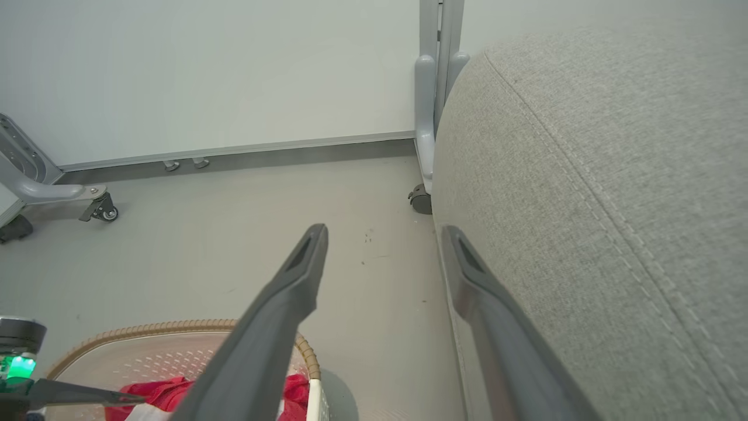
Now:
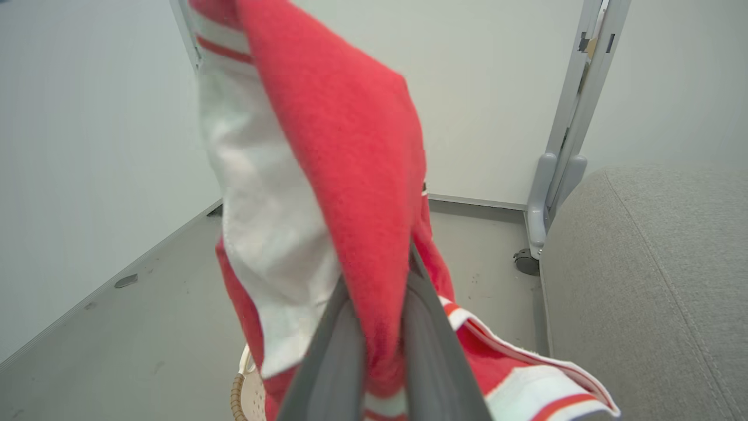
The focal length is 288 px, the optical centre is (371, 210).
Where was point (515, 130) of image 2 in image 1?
[377, 30]
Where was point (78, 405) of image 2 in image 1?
out of view
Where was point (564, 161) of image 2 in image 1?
[444, 63]
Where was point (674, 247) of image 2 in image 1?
[611, 142]
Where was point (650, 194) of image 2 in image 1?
[551, 63]
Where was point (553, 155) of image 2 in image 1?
[429, 58]
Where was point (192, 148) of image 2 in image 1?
out of view
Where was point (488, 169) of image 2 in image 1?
[359, 92]
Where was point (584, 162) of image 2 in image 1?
[466, 59]
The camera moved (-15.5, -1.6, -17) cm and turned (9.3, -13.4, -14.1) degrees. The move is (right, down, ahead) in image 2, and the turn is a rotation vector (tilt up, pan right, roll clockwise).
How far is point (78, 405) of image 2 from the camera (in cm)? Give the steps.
Match in image 1: out of view, so can't triangulate
Depth by eye ≈ 51.7 cm
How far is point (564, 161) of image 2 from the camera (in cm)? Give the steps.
Match in image 1: (444, 63)
Lens distortion: small
With the camera's turn undone = (444, 63) rotated by (-9.3, 13.4, 14.1) degrees = (544, 137)
Shift in y = 137 − 161 = -24 px
Pixels from centre = 137 − 210 = -73 px
Depth = (focal length × move down − pixels from centre × move ahead) ÷ shift = (288 × (-1.6) − (-73) × (-17)) ÷ (-24) = (-460.8 − 1241) ÷ (-24) = -1701.8 ÷ (-24) = 70.9 cm
